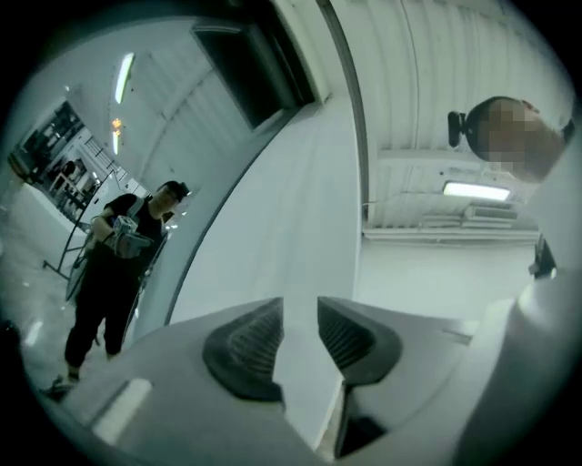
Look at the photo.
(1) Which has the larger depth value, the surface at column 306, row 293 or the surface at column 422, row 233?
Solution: The surface at column 422, row 233
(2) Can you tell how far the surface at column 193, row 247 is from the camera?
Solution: Approx. 31.2 centimetres
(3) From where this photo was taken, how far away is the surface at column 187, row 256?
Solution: Approx. 30.2 centimetres
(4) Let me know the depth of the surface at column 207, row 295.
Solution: Approx. 21.0 centimetres
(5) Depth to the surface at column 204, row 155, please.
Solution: Approx. 184.4 centimetres
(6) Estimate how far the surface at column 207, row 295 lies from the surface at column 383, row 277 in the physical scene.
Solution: Approx. 247.5 centimetres
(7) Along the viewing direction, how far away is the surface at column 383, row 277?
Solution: Approx. 196.9 centimetres
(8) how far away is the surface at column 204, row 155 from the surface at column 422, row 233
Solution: Approx. 373.2 centimetres
